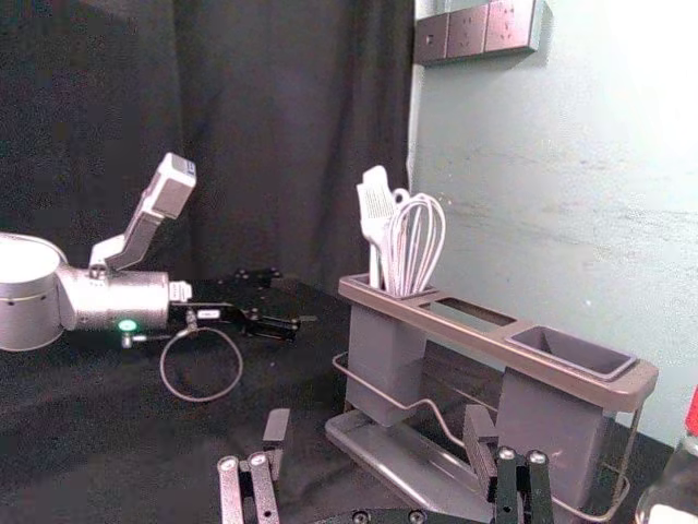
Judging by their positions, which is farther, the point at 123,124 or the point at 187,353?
the point at 123,124

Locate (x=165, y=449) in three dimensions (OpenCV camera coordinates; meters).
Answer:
(-0.166, 0.169, 0.387)

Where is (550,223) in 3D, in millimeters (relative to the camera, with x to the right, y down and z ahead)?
(370, -73, 782)

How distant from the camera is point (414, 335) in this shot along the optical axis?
36.0 cm

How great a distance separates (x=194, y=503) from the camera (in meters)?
0.332

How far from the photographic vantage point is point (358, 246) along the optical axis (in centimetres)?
100.6

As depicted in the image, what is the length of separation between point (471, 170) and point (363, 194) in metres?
0.598

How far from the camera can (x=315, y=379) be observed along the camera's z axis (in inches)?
20.59

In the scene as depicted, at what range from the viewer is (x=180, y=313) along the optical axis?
42.3cm

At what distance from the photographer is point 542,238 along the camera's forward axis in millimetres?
796

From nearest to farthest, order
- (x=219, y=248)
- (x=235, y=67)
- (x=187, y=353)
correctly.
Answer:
1. (x=187, y=353)
2. (x=235, y=67)
3. (x=219, y=248)

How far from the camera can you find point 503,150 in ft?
2.728

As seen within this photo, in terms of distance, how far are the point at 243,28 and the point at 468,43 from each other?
42.4cm

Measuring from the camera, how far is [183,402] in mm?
457

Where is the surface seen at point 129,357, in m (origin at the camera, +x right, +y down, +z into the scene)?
(-0.275, 0.119, 0.538)

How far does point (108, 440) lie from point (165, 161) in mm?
263

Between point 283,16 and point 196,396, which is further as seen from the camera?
point 283,16

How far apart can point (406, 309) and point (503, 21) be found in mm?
679

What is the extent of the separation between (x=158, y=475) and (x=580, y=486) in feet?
1.045

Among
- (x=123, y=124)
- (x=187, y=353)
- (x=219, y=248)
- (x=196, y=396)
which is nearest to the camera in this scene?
(x=196, y=396)

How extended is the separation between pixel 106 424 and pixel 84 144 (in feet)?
1.648

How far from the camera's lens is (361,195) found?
0.358 metres

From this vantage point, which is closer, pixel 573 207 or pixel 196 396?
pixel 196 396
